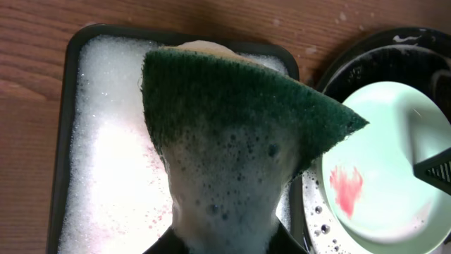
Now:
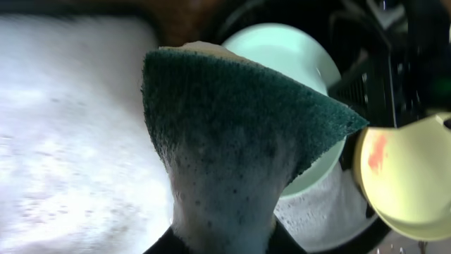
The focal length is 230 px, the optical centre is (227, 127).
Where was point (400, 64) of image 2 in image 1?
out of view
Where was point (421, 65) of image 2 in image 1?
out of view
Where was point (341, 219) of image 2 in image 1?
out of view
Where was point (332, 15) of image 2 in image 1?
[437, 73]
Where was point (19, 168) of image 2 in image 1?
[152, 179]
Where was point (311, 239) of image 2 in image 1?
out of view
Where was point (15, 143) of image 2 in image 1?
[154, 155]
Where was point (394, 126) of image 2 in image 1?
out of view
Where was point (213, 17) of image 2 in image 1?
[326, 65]
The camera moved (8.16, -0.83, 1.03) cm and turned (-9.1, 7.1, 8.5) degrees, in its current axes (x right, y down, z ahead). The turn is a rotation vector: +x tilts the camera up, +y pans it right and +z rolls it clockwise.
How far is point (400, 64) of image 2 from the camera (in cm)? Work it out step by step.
Same point in image 1: out of view, so can't triangulate
Depth by eye: about 18.3 cm
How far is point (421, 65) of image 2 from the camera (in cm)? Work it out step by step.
Same point in image 1: out of view, so can't triangulate
Depth by eye: about 18.0 cm
